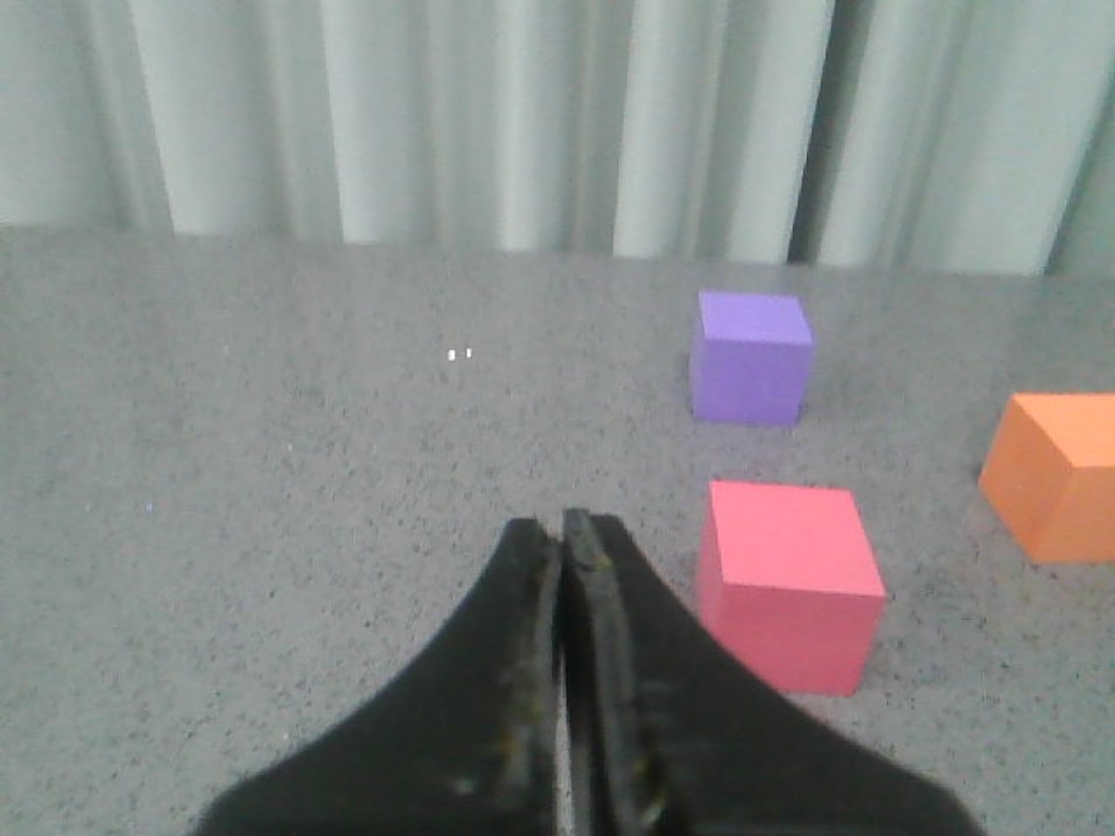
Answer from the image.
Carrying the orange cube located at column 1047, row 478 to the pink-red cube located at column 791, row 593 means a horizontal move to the left in the frame.
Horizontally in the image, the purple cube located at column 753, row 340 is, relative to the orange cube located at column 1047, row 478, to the left.
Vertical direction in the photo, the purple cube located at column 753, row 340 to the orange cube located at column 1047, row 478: down.
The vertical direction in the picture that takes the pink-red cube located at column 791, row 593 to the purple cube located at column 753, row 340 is up.
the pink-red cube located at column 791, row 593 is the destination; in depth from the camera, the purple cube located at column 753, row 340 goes closer
